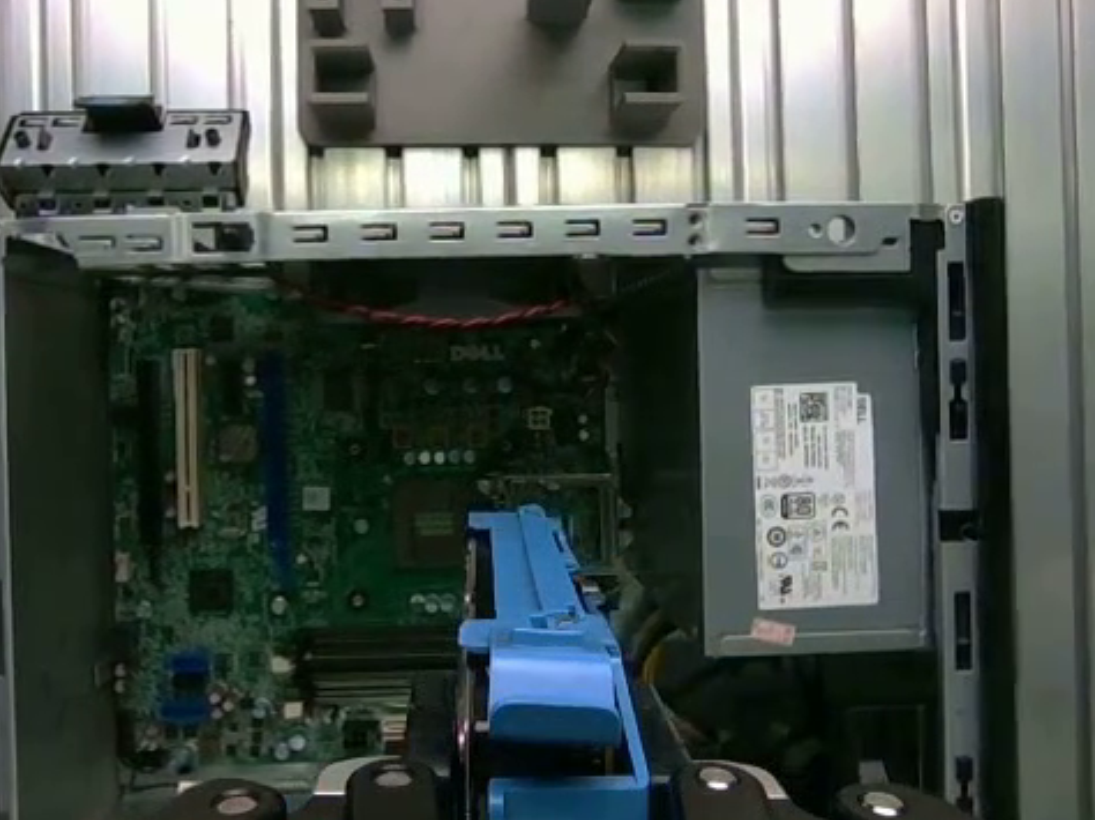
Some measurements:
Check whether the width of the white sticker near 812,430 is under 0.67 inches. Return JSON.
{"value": false}
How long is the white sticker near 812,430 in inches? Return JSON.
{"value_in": 3.0}
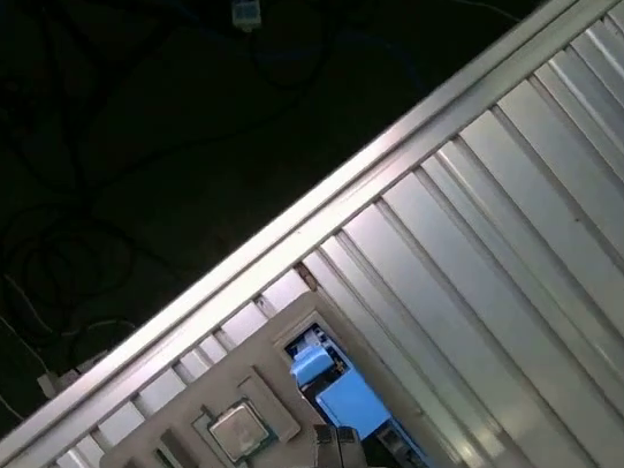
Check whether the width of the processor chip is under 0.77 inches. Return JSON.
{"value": false}
